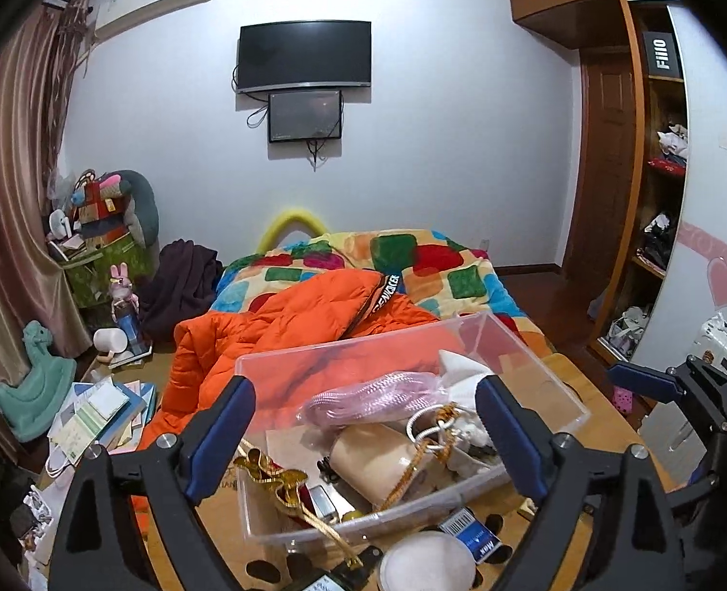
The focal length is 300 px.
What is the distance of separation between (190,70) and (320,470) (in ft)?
6.358

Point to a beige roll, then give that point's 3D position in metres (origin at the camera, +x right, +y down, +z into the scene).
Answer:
(376, 462), at (0.008, 0.111, 0.175)

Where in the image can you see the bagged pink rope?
(371, 404)

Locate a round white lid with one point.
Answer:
(427,573)

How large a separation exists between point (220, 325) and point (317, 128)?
4.513 feet

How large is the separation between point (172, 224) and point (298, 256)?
1.107m

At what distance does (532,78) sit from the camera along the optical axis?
1451 millimetres

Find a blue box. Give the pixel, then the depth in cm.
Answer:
(478, 537), 15.7 cm

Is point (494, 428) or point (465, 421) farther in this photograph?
point (465, 421)

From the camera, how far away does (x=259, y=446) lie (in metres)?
0.238

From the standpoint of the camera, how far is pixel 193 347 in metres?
0.388

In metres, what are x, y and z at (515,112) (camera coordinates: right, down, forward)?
(1.058, -1.280, 1.582)

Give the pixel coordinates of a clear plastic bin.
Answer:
[567,401]

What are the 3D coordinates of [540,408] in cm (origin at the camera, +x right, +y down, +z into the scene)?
(16.4, 10.5, 22.5)

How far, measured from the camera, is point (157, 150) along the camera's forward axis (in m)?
1.279

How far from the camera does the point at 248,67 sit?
1157 millimetres

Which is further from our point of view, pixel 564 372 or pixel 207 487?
pixel 564 372

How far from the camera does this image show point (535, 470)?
0.061 metres

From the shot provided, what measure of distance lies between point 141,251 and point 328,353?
171.0 cm

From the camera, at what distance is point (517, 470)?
7.0 centimetres

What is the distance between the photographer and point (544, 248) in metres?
2.202

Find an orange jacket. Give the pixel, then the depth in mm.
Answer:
(289,324), 358 mm

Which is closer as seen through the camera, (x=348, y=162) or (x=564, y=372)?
(x=564, y=372)
